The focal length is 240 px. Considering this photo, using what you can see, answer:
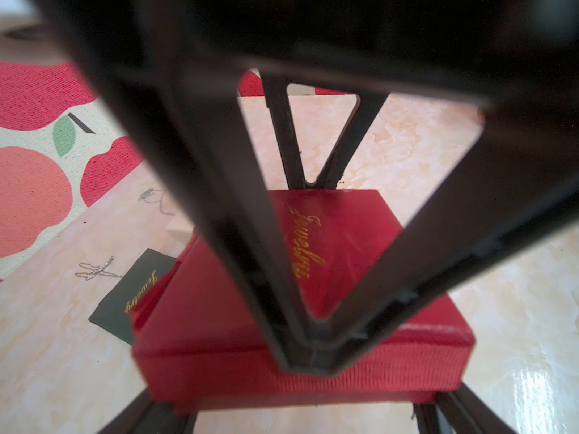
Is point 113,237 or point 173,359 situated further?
point 113,237

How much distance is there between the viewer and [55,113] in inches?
17.85

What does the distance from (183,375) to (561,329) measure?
0.26m

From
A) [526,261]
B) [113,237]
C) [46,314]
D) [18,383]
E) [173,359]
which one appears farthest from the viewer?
[113,237]

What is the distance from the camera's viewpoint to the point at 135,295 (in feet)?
0.87

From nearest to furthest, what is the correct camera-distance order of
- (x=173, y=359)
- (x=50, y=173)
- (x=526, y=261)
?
(x=173, y=359) < (x=526, y=261) < (x=50, y=173)

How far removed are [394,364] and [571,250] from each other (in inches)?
10.74

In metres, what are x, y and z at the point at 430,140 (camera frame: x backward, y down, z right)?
(-0.347, -0.107, 0.212)

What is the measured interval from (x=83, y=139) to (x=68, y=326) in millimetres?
341

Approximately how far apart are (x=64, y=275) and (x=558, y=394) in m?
0.55

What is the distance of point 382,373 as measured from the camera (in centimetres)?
6.2

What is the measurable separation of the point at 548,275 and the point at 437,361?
0.773ft

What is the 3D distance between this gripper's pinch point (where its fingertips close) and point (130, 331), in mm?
216

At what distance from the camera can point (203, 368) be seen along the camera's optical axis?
6.3 cm

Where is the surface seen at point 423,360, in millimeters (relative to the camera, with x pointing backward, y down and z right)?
(-60, 34, 34)

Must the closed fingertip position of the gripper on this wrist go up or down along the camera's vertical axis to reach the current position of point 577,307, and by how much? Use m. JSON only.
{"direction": "down", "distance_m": 0.020}

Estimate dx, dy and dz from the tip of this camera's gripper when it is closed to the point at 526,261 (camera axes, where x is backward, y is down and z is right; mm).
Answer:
(-114, -10, 212)

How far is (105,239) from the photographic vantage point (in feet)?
1.32

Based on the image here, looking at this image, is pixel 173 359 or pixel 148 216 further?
pixel 148 216

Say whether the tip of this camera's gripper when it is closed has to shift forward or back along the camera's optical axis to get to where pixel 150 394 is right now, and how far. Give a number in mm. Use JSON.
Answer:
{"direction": "back", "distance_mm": 29}

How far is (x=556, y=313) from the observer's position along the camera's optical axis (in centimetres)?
18.1

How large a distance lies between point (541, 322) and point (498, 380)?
0.06 metres

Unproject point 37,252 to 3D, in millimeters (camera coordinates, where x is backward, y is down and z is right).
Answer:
(-428, 54, -407)

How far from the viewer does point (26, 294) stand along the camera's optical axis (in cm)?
36.9

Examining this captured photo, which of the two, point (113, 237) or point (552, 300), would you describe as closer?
point (552, 300)

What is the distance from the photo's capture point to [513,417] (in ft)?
0.51

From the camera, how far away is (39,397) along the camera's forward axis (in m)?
0.26
